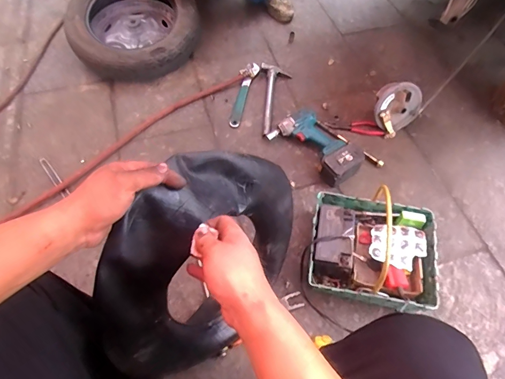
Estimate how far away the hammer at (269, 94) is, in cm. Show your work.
Edges: (265, 63), (266, 136)
Physical size parallel to the image plane ≈ 24.5 cm
Apparent size = sqrt((266 - 265)^2 + (136 - 63)^2) = 73 px
Focal length ≈ 350 px
Depth = focal length * physical size / apparent size = 350 * 24.5 / 73 = 117.5 cm
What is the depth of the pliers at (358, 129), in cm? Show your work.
Edges: (325, 125), (381, 129)
Physical size parallel to the image plane ≈ 18.0 cm
Apparent size = sqrt((381 - 325)^2 + (129 - 125)^2) = 56 px
Depth = focal length * physical size / apparent size = 350 * 18.0 / 56 = 112.5 cm
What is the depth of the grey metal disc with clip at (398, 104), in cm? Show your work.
Edges: (393, 82), (393, 133)
Physical size parallel to the image plane ≈ 15.6 cm
Apparent size = 133 - 82 = 51 px
Depth = focal length * physical size / apparent size = 350 * 15.6 / 51 = 107.1 cm
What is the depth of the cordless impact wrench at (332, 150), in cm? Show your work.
Edges: (290, 114), (352, 175)
Physical size parallel to the image plane ≈ 25.9 cm
Apparent size = sqrt((352 - 290)^2 + (175 - 114)^2) = 87 px
Depth = focal length * physical size / apparent size = 350 * 25.9 / 87 = 104.2 cm
